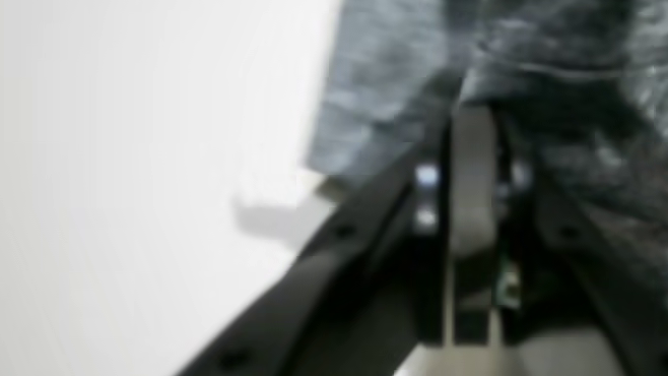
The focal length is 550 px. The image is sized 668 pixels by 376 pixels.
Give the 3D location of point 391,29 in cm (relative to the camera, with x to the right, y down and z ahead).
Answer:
(1.6, -4.3, 15.2)

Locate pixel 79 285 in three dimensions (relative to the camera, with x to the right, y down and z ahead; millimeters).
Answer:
(-98, 39, 252)

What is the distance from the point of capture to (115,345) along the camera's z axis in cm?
24.8

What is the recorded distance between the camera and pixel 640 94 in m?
0.11

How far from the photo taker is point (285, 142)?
0.18m

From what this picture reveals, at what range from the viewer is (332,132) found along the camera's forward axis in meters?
0.17

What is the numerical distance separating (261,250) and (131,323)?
7.6cm

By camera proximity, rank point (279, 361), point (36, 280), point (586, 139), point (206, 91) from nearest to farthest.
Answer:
1. point (279, 361)
2. point (586, 139)
3. point (206, 91)
4. point (36, 280)

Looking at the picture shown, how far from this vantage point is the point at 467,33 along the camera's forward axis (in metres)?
0.14

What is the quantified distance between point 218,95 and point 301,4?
4.3 cm

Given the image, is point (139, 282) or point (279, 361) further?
point (139, 282)

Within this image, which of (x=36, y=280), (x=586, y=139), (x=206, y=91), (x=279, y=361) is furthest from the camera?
(x=36, y=280)

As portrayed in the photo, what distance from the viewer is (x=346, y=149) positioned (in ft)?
0.56

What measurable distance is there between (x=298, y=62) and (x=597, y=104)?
0.294 feet

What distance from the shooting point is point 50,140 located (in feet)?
0.78

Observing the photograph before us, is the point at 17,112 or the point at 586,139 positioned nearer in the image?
the point at 586,139

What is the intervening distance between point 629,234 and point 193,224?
0.15 metres

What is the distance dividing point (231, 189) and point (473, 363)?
97 mm

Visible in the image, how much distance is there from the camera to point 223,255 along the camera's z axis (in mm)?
206

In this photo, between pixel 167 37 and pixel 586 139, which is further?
pixel 167 37

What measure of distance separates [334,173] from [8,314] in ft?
0.61

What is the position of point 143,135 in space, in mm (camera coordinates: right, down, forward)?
(-63, -18, 213)

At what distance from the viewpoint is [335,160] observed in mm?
172
